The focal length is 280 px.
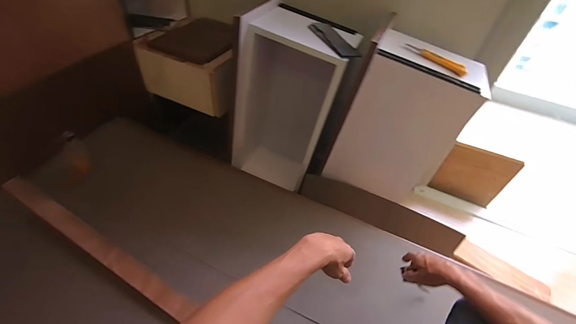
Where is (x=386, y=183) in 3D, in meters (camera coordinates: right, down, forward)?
(0.380, 0.083, 1.079)

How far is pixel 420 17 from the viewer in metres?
1.083

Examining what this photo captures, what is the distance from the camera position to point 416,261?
0.607 m

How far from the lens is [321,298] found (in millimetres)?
777

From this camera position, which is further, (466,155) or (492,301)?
(466,155)

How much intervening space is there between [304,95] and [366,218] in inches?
22.72

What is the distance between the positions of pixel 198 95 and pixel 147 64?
265 mm

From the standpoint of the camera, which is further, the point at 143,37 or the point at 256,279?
the point at 143,37

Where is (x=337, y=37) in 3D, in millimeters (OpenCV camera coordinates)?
(158, -399, 894)

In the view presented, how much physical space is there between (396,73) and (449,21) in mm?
448

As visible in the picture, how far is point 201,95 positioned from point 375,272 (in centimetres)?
94.8

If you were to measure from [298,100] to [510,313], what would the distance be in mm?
990

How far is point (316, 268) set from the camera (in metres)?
0.390

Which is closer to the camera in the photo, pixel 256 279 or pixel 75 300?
pixel 256 279

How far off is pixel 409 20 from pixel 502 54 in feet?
1.220

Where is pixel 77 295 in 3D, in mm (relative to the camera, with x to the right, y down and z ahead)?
(-550, 349, 732)

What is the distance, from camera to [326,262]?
0.403 meters

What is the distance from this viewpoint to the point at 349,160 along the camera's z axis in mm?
1037

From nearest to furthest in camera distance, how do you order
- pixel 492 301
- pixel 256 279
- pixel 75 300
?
1. pixel 256 279
2. pixel 492 301
3. pixel 75 300

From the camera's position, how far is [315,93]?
1218 mm

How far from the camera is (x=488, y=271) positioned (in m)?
1.113

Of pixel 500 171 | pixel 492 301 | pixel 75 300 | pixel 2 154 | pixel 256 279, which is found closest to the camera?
pixel 256 279

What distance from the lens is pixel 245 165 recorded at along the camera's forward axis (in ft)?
4.318
